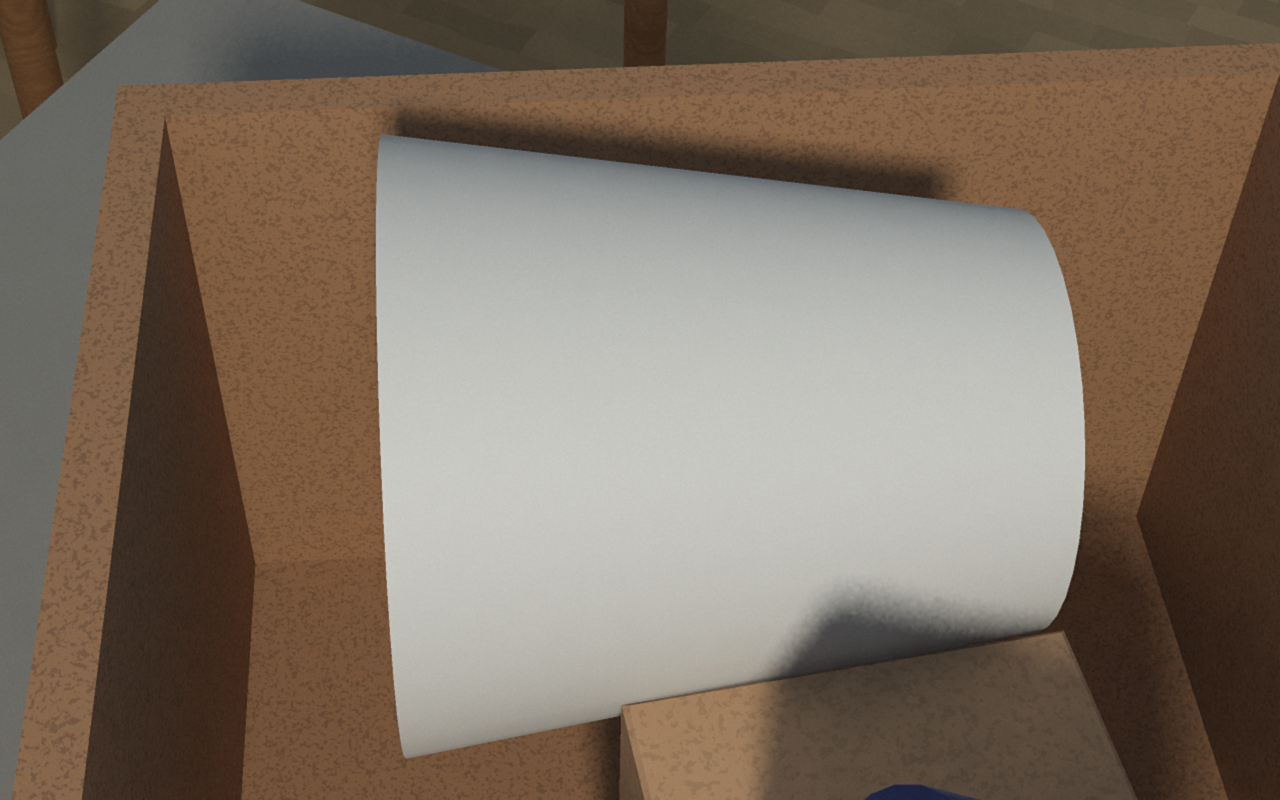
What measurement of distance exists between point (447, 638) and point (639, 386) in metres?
0.04

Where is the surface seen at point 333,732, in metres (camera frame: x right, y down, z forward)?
(-0.058, 0.063, 0.377)

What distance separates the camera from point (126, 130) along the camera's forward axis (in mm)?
315

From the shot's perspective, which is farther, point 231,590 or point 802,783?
point 231,590

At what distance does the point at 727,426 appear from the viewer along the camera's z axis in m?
0.25

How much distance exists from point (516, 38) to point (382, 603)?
1262 millimetres

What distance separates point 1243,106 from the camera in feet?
1.10

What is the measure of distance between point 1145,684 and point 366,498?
15.8 centimetres

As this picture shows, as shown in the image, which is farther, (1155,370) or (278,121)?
(1155,370)

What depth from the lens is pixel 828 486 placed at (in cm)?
25.4

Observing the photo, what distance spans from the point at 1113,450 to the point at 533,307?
0.617 ft

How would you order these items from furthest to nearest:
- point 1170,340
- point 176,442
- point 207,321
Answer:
point 1170,340 > point 207,321 > point 176,442

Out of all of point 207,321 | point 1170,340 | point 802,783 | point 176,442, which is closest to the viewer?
point 802,783

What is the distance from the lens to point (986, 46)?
161.8 centimetres

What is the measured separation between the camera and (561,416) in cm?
24.5

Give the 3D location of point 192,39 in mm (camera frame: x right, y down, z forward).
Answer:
(-119, -96, 525)

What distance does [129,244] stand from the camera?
0.30 metres

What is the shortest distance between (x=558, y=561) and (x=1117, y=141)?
0.474ft

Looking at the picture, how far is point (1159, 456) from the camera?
400 mm

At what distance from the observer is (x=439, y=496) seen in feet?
0.80

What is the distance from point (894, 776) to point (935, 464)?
0.139ft

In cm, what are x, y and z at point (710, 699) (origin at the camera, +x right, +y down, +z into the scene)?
(1.0, 4.1, 27.1)

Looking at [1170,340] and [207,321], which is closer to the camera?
[207,321]
